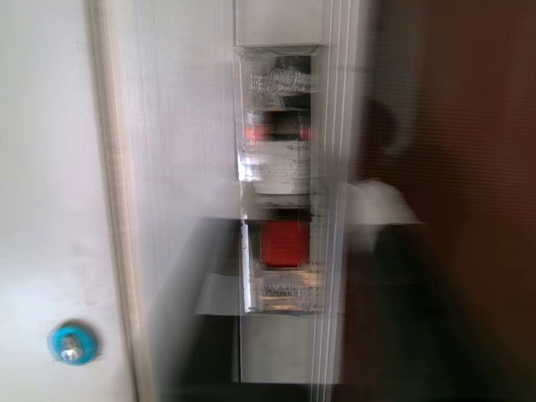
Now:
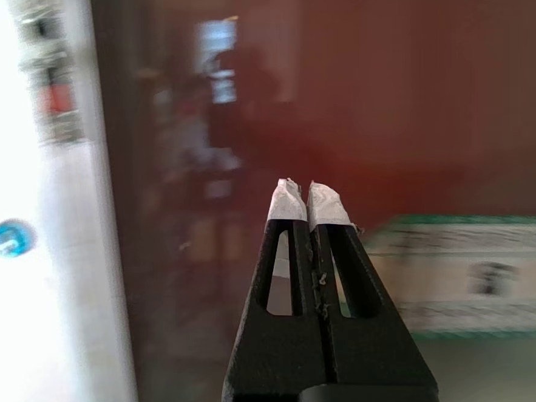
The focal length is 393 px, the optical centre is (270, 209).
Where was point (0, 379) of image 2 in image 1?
out of view
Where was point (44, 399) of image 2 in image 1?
out of view
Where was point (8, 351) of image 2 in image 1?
out of view
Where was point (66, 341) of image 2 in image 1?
out of view
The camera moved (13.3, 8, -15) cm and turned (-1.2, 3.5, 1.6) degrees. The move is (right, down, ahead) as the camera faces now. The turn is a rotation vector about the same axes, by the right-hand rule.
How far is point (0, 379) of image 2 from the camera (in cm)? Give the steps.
In image 1: out of view, so can't triangulate
Depth ≈ 60.2 cm
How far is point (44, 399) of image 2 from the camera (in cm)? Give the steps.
In image 1: out of view, so can't triangulate
Depth ≈ 61.5 cm
